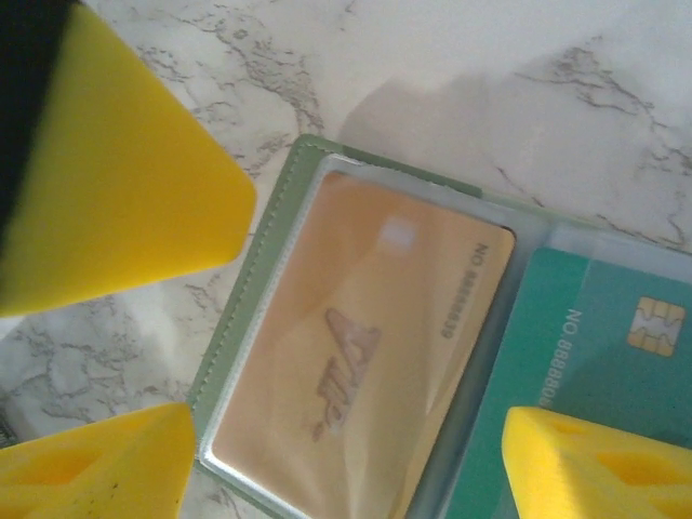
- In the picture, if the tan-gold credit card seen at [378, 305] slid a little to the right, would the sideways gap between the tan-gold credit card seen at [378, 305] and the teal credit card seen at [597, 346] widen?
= no
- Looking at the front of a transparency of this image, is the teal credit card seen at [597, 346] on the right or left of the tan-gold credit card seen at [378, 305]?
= right
